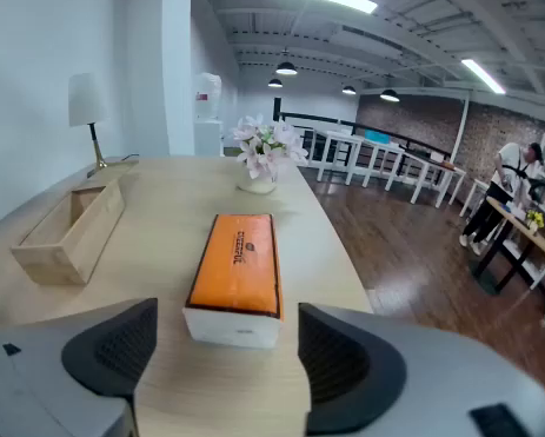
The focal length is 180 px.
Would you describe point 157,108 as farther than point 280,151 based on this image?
Yes

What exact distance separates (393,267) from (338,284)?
146.7 cm

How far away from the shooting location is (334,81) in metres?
4.28

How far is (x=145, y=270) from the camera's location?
213 millimetres

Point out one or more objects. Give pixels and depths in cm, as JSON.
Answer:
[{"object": "container", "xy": [70, 232], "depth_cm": 13.8}, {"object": "tissue pack", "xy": [236, 275], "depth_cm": 16.0}]

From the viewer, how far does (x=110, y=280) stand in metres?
0.18

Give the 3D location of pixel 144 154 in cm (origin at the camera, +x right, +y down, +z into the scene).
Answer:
(-84.9, -44.2, 95.9)

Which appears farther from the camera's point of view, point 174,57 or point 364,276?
point 364,276

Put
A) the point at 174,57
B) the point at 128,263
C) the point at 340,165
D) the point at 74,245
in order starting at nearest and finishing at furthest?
the point at 74,245 < the point at 128,263 < the point at 174,57 < the point at 340,165

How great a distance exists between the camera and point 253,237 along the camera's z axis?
0.21 metres

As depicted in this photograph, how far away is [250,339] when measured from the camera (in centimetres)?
15.3

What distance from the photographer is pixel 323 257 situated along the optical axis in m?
0.30

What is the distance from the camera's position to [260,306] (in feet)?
0.45

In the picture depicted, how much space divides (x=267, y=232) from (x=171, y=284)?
14.8cm

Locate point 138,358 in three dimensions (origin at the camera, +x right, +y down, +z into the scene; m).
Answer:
(-0.055, 0.063, 0.051)

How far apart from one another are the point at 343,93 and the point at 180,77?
201.58 inches

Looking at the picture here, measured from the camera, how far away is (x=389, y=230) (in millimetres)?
1851

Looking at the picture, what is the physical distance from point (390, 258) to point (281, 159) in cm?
154.2
